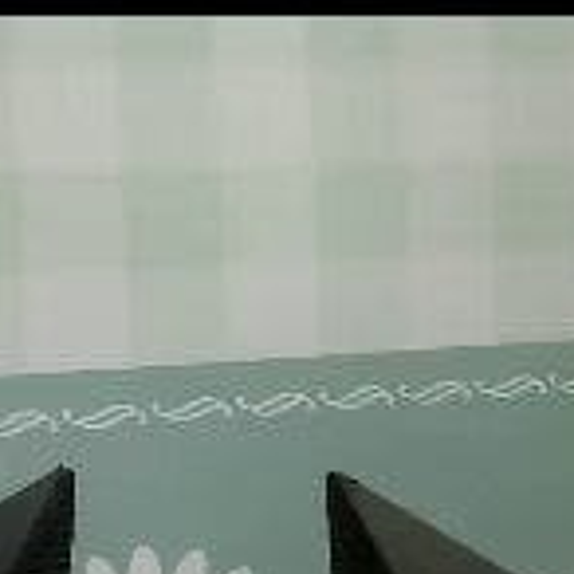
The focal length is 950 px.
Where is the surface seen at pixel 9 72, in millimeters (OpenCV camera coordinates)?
(-104, -81, 357)

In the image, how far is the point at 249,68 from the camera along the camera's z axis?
0.383 metres

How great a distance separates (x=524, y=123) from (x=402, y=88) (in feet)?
0.186

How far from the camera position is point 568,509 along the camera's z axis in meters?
0.416

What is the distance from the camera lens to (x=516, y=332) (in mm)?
412

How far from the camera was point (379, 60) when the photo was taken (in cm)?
39.8

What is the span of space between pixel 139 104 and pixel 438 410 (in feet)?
0.576

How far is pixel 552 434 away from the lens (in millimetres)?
416

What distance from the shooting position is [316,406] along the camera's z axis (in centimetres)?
38.6

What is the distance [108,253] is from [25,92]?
6.8 cm

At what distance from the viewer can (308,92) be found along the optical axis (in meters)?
0.390

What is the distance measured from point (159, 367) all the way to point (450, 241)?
134mm

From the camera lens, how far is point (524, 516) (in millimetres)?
410

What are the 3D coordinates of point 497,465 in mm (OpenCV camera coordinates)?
(90, 77, 408)

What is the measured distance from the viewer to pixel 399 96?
1.314 ft

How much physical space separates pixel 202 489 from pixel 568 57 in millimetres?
240

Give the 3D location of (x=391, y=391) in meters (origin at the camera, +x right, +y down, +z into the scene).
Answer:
(0.043, 0.043, 0.396)

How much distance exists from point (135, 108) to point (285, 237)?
0.255ft
